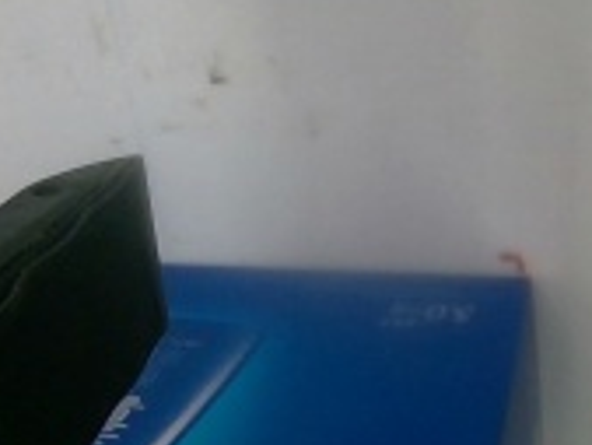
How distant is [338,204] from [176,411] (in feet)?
0.334

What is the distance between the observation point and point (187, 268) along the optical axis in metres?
0.349

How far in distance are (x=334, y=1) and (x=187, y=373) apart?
140 millimetres

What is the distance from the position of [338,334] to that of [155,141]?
0.113 m

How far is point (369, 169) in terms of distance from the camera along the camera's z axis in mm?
301

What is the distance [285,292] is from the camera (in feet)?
1.037

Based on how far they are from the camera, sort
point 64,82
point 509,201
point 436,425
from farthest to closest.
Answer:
1. point 64,82
2. point 509,201
3. point 436,425

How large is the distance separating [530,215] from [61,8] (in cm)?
20.1

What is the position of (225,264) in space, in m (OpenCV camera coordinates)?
(-0.028, 0.018, 0.347)

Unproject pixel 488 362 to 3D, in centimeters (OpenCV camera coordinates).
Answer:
(6.4, 4.7, 25.2)

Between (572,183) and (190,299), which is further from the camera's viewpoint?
(190,299)

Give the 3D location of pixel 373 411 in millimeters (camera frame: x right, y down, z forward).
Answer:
(25, 58, 241)

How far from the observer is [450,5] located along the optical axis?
10.21 inches

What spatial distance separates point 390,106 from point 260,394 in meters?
0.112

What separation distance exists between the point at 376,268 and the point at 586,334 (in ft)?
0.298

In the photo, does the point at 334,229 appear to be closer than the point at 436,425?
No

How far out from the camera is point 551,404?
322mm

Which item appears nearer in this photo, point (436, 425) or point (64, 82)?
point (436, 425)

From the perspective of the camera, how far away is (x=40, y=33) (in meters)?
0.325

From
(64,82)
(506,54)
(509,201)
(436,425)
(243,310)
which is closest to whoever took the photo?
(436,425)

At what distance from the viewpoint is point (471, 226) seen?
296 mm

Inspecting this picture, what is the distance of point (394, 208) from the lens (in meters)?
0.305

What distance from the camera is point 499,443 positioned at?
21.9 centimetres
